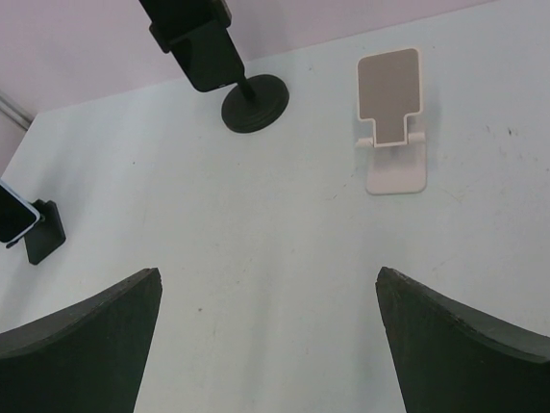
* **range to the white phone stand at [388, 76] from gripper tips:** 0.315m.
